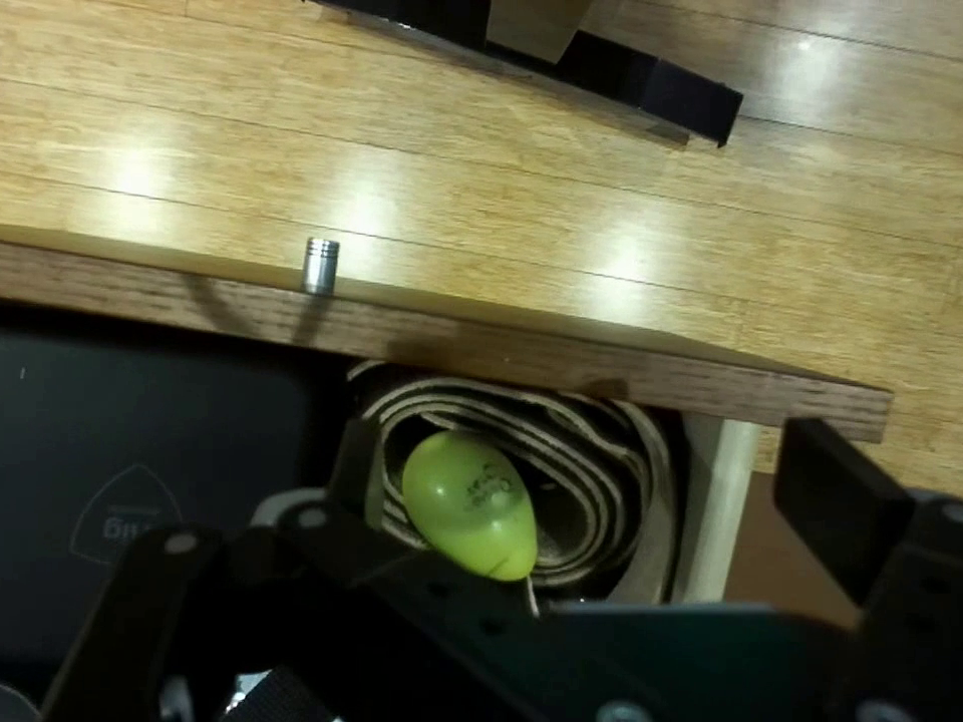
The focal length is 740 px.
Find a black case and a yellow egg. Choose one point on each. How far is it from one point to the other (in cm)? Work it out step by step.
Black case: pixel (125, 481), depth ≈ 22.8 cm
Yellow egg: pixel (468, 506), depth ≈ 24.2 cm
Gap in the image plane ≈ 10.7 cm
Depth gap = 24.2 - 22.8 = 1.4 cm
Straight-line distance = √(gap in the image plane² + depth gap²) = √(10.7² + 1.4²) = 10.8 cm
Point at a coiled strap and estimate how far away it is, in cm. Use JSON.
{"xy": [608, 470], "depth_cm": 26.4}
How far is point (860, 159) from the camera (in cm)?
116.2
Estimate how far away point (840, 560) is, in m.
0.135
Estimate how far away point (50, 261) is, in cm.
20.0
